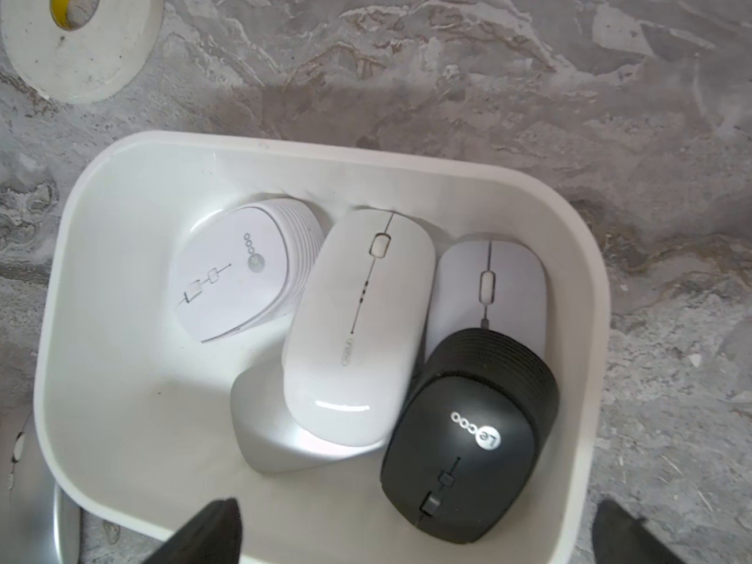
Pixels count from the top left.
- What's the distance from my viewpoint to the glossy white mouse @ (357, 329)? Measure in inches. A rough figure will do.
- 7 in
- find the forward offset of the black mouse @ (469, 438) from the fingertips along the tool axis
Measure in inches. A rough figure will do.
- 2 in
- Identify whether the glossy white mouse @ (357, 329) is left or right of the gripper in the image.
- left
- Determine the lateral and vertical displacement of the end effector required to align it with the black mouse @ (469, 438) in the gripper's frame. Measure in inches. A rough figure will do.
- right: 1 in, down: 1 in
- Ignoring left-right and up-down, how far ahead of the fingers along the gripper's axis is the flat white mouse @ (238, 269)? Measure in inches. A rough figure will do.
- 5 in
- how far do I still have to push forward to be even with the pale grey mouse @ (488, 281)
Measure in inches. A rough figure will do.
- 4 in
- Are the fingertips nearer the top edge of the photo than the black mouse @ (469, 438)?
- no
